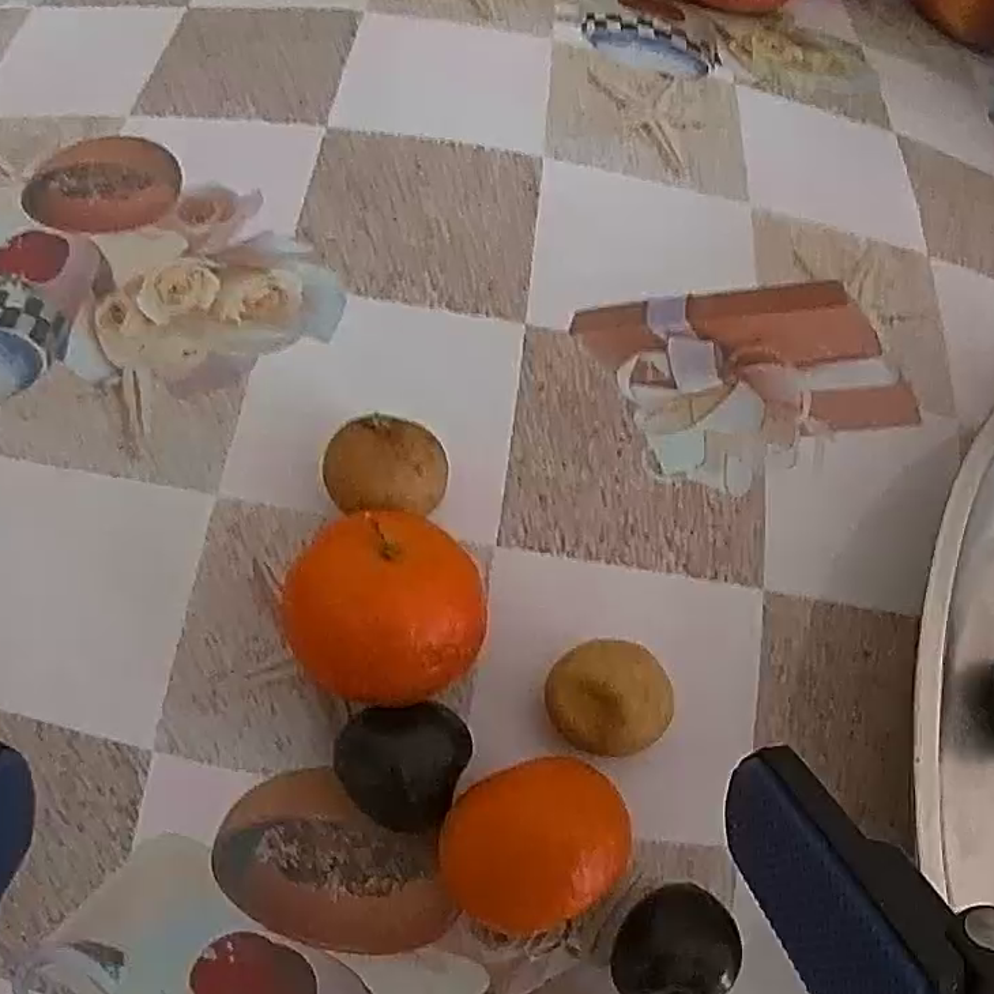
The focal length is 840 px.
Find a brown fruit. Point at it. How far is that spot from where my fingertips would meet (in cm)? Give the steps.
Where the fingertips would meet: at (370, 719), depth ~ 13.1 cm
Brown fruit: at (612, 700), depth ~ 15.7 cm
Forward = object depth - fingertip depth = 15.7 - 13.1 = 2.6 cm
Right of the fingertips ~ 4.7 cm
Down from the fingertips ~ 0.4 cm
Straight-line distance = sqrt(forward**2 + right**2 + down**2) = sqrt(2.6**2 + 4.7**2 + 0.4**2) = 5.4 cm
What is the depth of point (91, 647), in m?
0.18
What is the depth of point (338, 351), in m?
0.21
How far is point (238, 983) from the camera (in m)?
0.15
